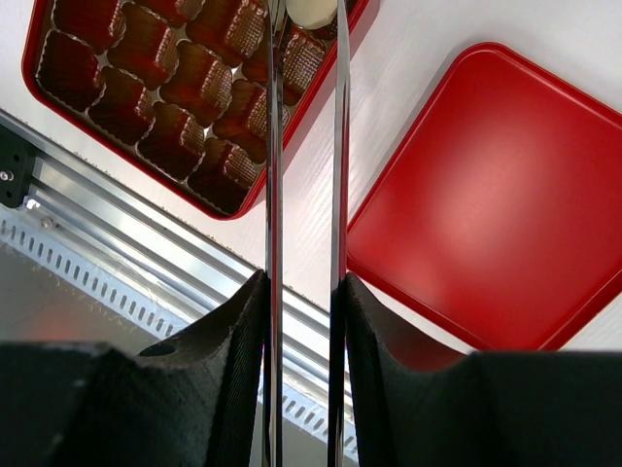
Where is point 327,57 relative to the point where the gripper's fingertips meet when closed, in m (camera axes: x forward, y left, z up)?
(0.062, -0.011, 0.115)

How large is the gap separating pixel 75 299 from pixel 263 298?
354 millimetres

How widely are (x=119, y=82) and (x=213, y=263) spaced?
16.1 centimetres

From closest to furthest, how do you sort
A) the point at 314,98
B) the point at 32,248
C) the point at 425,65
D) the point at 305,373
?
1. the point at 314,98
2. the point at 425,65
3. the point at 305,373
4. the point at 32,248

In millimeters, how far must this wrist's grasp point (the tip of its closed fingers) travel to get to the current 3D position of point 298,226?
163

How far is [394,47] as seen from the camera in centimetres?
25.2

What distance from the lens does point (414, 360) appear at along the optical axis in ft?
0.232

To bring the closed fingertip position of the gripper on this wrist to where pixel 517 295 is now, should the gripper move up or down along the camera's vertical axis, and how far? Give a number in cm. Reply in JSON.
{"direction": "down", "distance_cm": 2.9}

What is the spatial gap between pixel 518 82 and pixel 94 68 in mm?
300

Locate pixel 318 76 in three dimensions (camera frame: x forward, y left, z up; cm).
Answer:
(21.7, -0.3, 8.9)

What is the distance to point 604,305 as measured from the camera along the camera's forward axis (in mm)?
270

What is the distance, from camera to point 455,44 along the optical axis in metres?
0.244

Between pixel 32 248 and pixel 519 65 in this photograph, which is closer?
pixel 519 65

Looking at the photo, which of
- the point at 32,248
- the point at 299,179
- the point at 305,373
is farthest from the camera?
the point at 32,248

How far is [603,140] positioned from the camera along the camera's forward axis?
9.49 inches

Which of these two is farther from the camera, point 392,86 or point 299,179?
point 299,179

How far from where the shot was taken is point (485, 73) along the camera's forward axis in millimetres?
242

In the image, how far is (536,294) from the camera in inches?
11.16

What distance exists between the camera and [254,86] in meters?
0.256

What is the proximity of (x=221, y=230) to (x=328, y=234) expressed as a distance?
0.095 metres

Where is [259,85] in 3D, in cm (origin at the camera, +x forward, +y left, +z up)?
(24.5, 3.4, 9.5)

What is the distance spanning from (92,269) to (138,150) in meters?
0.174

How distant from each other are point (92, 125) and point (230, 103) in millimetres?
101

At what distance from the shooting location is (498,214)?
0.271 m

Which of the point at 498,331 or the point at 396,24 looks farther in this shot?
the point at 498,331

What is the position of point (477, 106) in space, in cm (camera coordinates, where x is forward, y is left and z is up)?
(25.0, -10.9, 8.4)

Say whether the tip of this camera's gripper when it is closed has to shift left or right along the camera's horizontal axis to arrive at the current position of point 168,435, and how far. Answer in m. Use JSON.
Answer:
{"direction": "left", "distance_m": 0.018}
